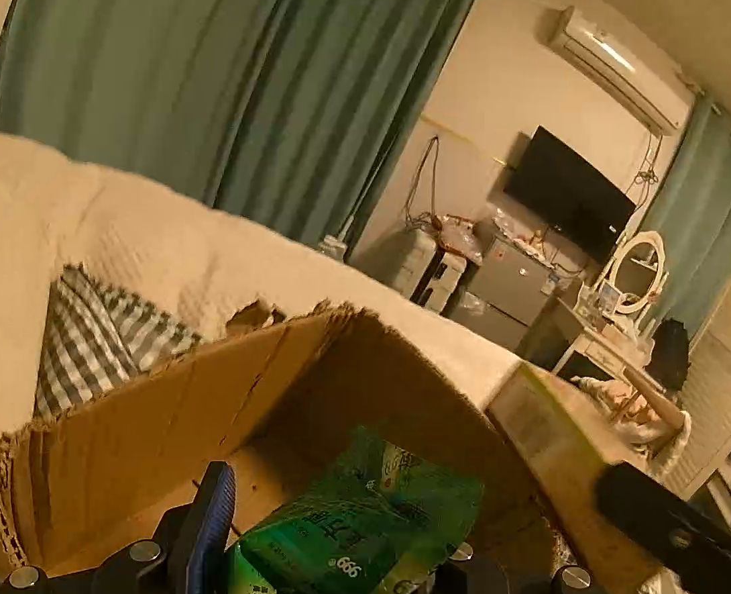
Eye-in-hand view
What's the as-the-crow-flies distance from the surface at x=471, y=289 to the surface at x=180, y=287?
161.5 centimeters

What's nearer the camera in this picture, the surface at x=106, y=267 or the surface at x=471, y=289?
The surface at x=106, y=267

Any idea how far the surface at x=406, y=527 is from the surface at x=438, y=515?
0.8 centimeters

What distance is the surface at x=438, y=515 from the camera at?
8.1 centimeters

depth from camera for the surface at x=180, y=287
42.9 centimeters

